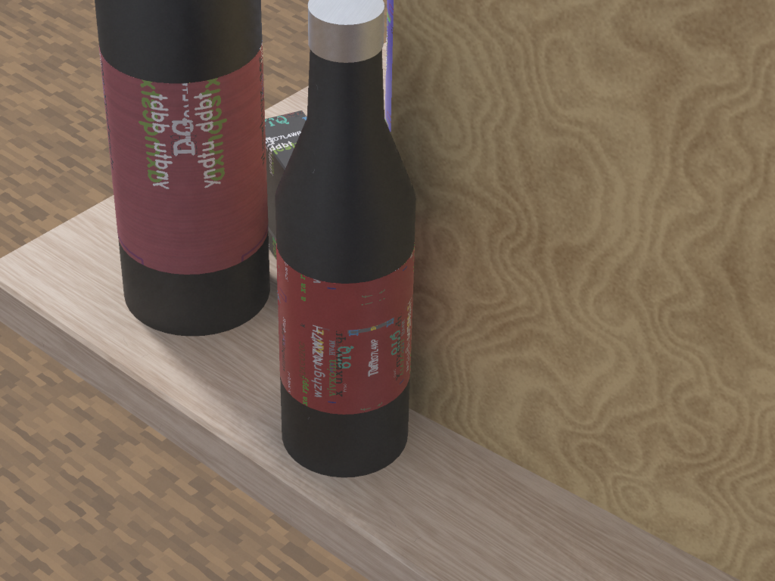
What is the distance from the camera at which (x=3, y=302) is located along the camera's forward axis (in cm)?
92.2

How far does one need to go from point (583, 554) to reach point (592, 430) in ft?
0.182

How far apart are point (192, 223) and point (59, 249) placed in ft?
0.422

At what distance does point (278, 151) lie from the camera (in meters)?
0.892

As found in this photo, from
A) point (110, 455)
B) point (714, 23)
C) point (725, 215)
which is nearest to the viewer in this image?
point (714, 23)

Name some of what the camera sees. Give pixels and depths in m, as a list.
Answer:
- bottle (345, 257): 0.728 m

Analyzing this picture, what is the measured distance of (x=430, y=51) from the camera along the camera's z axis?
71.8 centimetres

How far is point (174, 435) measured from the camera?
33.91 inches

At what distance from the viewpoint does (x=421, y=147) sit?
750 mm

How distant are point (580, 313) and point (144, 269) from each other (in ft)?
0.782

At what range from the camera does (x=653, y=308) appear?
0.714 m

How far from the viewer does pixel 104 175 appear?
7.376ft

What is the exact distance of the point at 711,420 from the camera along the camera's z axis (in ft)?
2.383

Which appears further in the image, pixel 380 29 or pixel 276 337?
pixel 276 337

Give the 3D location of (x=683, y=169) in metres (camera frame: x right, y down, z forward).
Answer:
(0.113, -0.046, 0.668)

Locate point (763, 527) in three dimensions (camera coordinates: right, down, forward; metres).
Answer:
(0.158, 0.100, 0.740)

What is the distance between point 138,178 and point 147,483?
3.384ft

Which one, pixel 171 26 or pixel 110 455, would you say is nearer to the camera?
pixel 171 26
